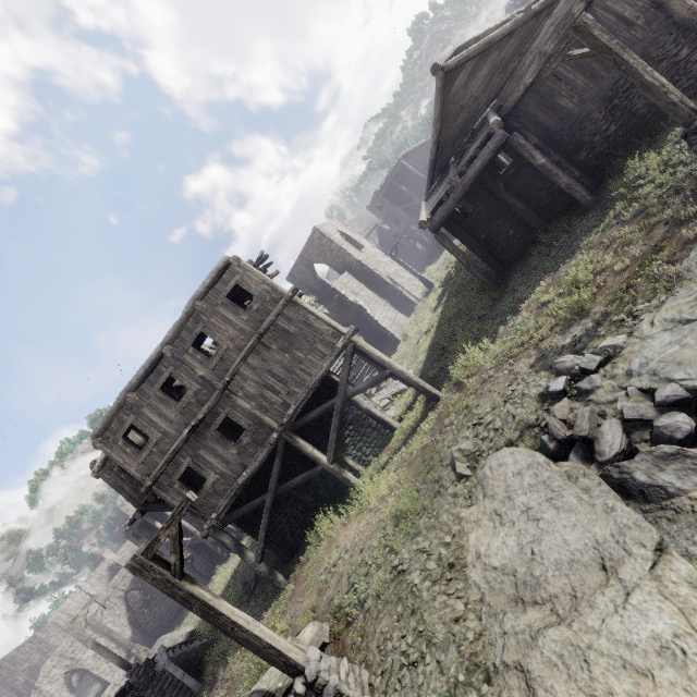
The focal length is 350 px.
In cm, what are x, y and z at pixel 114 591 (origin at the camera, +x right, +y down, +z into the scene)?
(-2378, 2477, 3547)

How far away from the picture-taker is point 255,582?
17.7m

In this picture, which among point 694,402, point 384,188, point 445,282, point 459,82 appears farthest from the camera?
point 384,188

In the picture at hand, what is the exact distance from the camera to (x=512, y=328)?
12391 mm

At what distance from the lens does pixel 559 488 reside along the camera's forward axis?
20.0ft

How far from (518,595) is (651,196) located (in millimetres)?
10882

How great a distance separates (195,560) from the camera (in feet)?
145

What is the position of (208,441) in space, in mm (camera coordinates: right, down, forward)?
(-5484, 3649, 13656)

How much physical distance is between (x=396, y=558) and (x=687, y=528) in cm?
564

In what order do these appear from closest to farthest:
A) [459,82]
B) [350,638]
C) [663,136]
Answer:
[350,638]
[663,136]
[459,82]

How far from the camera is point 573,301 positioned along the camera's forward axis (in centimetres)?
938

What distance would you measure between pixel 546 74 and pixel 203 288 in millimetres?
12823

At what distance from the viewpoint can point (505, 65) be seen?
44.0 ft

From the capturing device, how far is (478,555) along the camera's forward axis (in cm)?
688

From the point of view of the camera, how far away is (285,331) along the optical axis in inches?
547

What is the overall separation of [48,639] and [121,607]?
71.7 ft

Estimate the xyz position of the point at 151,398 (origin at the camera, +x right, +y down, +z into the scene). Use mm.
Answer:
(-7707, 1943, 13664)

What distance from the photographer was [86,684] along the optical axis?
43.2 m

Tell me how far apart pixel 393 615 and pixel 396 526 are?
2935 mm

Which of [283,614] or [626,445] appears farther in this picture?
[283,614]

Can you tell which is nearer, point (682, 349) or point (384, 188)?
point (682, 349)

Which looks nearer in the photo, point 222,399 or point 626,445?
point 626,445

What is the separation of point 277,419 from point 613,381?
10786 millimetres
